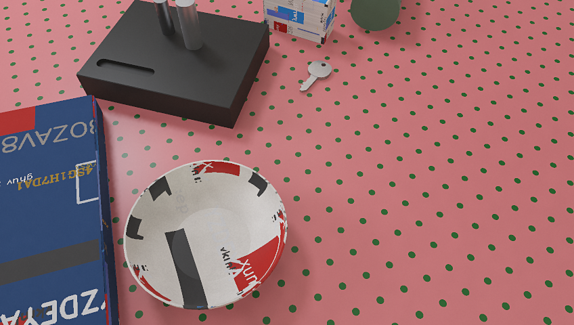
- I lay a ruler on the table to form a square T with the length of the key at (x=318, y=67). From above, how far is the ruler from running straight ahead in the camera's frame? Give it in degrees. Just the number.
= 56
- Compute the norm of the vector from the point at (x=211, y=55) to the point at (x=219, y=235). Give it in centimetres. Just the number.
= 14.5
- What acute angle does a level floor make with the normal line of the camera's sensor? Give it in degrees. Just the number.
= 56
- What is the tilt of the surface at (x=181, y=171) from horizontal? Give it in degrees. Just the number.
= 76
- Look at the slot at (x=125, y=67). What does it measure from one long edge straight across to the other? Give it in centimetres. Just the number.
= 0.9
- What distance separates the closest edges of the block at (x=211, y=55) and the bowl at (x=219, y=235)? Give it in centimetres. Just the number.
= 4.6
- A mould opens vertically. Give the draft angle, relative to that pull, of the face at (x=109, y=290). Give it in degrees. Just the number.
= 1
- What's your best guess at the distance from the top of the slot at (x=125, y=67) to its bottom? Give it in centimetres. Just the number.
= 0.3
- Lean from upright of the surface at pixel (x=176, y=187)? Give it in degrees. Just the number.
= 42
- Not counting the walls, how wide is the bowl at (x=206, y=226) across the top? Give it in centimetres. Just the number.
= 9.2
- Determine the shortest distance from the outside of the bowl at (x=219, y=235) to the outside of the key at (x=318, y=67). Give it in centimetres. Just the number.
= 9.8
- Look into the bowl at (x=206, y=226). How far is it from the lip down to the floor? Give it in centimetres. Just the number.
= 2.3
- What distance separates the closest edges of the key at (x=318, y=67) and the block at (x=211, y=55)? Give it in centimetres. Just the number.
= 3.8
